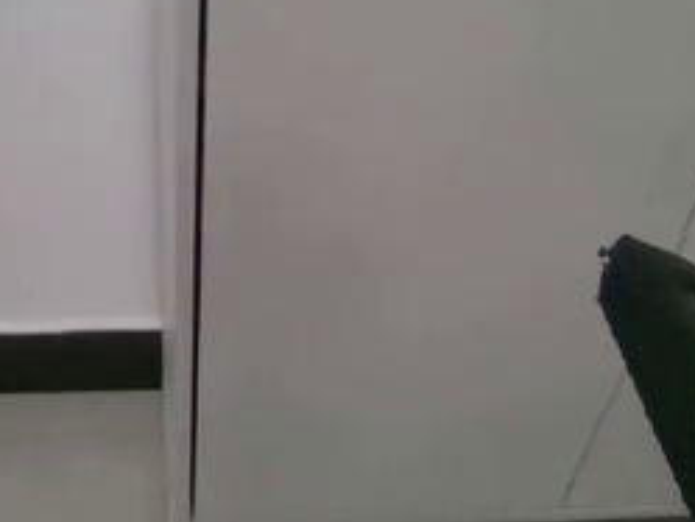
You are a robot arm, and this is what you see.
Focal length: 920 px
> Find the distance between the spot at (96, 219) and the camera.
77.4cm
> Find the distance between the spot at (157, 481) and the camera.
80.7cm
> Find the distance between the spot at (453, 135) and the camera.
46.1cm
